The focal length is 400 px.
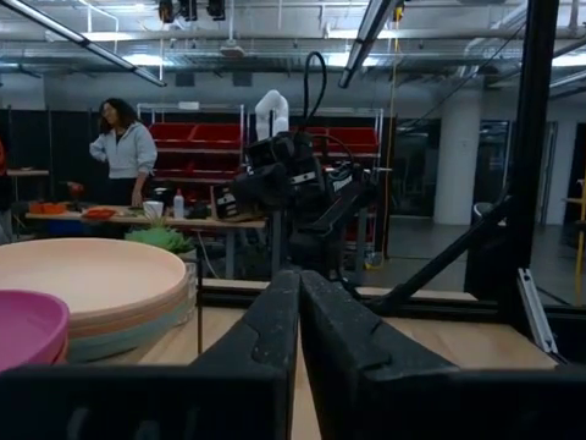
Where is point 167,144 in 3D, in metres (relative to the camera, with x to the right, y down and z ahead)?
(-1.382, -0.826, 4.279)

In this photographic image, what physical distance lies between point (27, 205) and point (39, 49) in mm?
3091

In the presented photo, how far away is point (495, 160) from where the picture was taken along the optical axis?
5330 mm

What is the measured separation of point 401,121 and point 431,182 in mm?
897

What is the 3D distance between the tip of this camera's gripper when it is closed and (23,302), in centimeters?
19.6

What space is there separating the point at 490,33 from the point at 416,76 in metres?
0.961

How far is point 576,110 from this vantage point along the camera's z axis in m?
5.228

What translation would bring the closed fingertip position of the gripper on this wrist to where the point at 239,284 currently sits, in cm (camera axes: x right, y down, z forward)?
(-12.4, 12.5, 77.8)

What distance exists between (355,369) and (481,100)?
19.372 ft

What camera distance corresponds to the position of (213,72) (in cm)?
529.0

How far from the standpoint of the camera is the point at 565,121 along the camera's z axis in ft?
17.150

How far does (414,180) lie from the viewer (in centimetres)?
531.9

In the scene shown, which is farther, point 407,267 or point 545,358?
point 407,267

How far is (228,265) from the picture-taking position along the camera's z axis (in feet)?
11.375

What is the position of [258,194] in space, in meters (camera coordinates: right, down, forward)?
(-0.051, -0.036, 0.565)

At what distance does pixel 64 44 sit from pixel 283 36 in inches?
110.38

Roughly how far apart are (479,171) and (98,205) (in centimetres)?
461.7

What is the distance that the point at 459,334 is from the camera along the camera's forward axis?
70.1 cm

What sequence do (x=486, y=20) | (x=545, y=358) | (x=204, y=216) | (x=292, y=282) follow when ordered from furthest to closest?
(x=486, y=20), (x=204, y=216), (x=545, y=358), (x=292, y=282)

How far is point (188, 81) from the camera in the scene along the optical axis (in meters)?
5.270

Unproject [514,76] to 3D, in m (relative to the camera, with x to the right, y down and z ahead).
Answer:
(2.842, -1.846, 5.258)

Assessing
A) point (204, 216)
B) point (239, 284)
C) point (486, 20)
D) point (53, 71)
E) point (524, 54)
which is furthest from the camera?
point (53, 71)

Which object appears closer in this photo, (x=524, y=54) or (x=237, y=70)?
(x=524, y=54)

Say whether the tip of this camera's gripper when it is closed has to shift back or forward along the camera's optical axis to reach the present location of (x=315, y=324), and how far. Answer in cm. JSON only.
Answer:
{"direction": "back", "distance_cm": 2.2}

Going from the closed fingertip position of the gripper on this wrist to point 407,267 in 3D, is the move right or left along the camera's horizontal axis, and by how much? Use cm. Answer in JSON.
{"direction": "right", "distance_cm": 115.4}

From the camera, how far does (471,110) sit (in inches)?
205.37

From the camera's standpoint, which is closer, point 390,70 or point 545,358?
point 545,358
